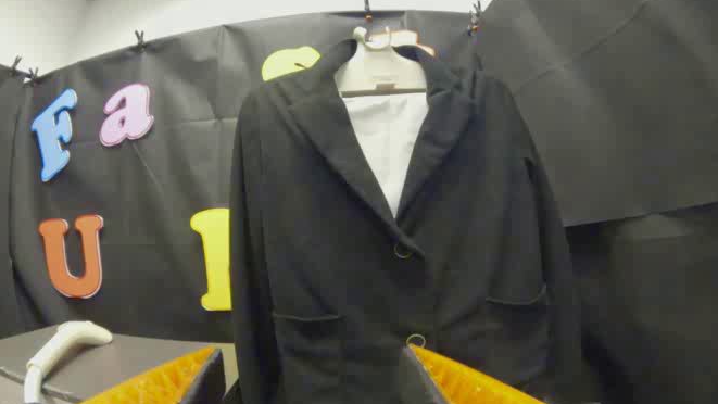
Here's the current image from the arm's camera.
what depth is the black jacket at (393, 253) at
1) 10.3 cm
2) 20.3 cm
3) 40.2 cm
3
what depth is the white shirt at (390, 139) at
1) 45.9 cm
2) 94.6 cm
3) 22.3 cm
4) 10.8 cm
1
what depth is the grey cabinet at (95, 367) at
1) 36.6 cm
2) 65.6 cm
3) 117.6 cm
1
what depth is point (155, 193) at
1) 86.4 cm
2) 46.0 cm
1
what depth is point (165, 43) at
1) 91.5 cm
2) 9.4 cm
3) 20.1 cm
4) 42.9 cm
1
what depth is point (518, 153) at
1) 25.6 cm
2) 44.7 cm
2
